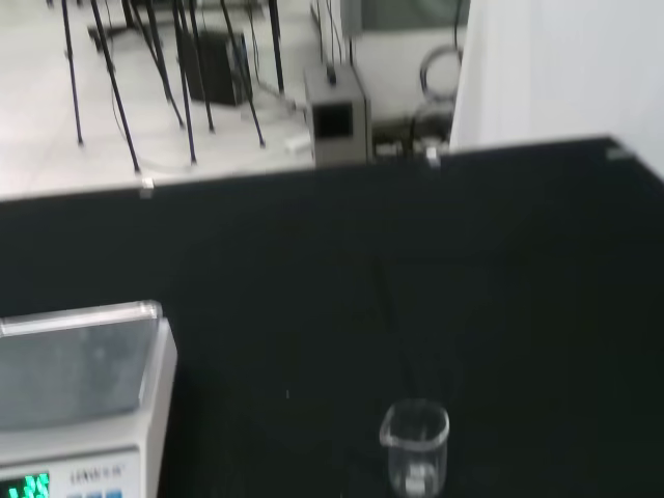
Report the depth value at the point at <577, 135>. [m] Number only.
1.28
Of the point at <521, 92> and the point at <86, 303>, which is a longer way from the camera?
point at <521, 92>
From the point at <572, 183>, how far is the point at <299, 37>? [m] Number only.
3.48
